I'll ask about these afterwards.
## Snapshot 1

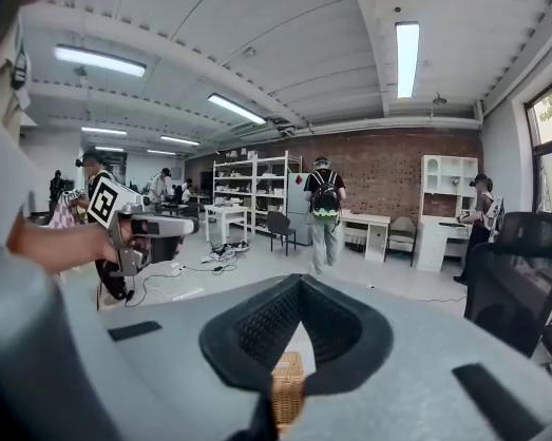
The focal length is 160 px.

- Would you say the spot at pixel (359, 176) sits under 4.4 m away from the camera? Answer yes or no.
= yes
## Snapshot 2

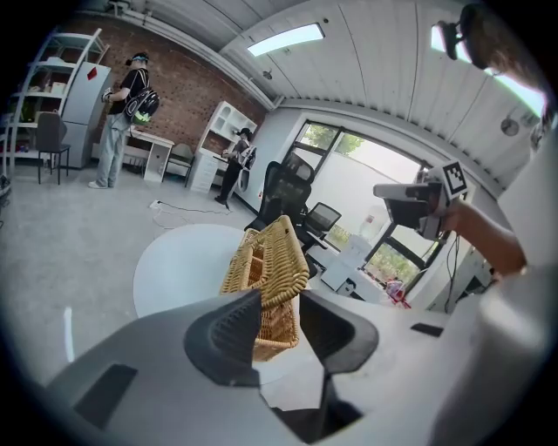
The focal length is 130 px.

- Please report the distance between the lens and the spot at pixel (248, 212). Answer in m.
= 2.84
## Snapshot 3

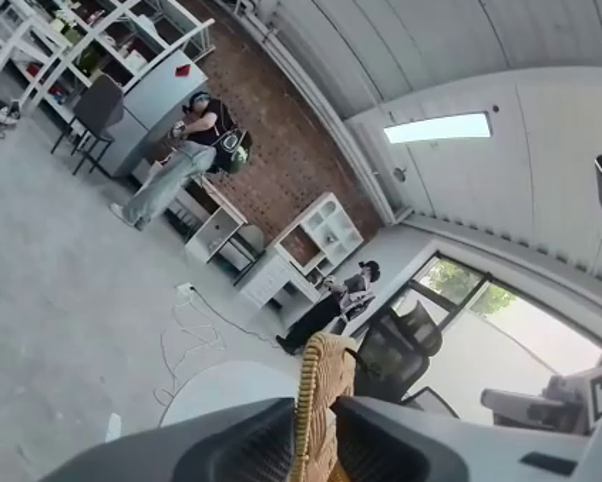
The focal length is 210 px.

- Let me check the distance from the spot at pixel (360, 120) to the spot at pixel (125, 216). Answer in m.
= 2.90
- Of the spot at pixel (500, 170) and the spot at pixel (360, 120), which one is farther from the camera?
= spot at pixel (360, 120)
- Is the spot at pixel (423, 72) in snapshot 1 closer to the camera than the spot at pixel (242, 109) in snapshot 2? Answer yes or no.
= yes
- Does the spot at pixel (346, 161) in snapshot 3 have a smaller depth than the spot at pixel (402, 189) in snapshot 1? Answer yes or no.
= no
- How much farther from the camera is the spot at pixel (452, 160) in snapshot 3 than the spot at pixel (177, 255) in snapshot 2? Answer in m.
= 1.92
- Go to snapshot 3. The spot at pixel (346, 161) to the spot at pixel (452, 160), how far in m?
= 1.69
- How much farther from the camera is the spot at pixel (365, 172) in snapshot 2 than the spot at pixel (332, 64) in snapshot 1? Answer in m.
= 0.73
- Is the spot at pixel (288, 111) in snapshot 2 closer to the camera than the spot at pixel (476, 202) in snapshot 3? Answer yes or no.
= no
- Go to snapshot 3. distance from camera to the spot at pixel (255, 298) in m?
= 2.85
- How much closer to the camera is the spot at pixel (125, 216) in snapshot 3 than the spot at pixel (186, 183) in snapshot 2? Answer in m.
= 0.58
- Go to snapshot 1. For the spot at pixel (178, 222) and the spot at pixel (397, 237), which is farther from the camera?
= spot at pixel (397, 237)
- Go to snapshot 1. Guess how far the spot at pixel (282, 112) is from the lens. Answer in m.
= 2.85
